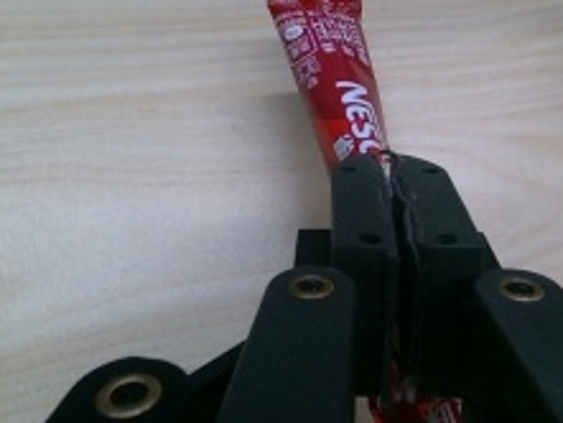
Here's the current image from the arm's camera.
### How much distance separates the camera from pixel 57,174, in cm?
14.7 cm

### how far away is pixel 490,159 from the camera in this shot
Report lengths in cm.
15.5 cm

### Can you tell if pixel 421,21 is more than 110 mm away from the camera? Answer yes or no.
Yes

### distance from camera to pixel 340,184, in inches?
3.5 in

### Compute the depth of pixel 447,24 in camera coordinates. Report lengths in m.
0.181 m

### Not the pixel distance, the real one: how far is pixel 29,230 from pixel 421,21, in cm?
13.4 cm

